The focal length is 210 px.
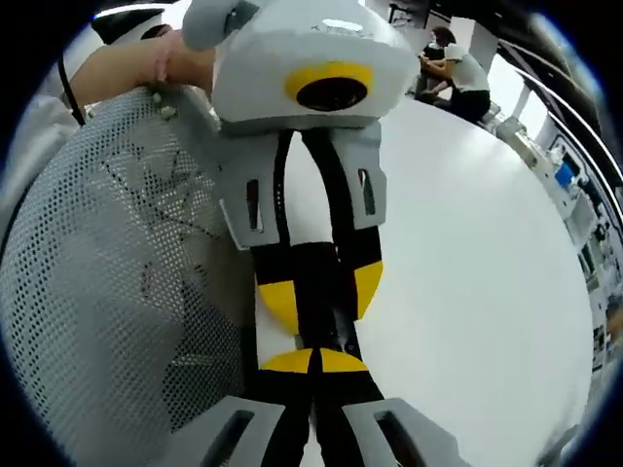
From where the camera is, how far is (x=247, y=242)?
0.103 meters

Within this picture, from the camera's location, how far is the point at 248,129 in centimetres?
8.0

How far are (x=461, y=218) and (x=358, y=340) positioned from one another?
214mm

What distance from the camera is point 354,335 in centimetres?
13.1

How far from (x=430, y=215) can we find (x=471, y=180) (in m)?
0.184

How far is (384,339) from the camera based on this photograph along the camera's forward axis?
0.145 metres

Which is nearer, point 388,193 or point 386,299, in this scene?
point 386,299

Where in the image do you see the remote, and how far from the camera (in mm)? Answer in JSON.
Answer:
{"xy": [336, 326], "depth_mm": 131}

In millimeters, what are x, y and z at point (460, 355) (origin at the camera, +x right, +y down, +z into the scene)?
(138, 99, 136)

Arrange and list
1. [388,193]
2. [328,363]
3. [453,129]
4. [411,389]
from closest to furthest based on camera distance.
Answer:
[328,363], [411,389], [388,193], [453,129]

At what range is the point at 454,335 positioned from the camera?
0.479 ft

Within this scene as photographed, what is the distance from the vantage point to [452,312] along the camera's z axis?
0.516 feet

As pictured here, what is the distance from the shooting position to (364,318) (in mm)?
152

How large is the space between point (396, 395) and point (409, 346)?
42 millimetres

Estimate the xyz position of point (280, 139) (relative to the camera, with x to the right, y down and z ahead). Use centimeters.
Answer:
(-1.6, -5.5, 9.1)

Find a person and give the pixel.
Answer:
(465, 78)

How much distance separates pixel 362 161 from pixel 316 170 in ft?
0.449

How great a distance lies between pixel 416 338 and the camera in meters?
0.145

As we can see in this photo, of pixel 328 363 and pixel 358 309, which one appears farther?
pixel 358 309
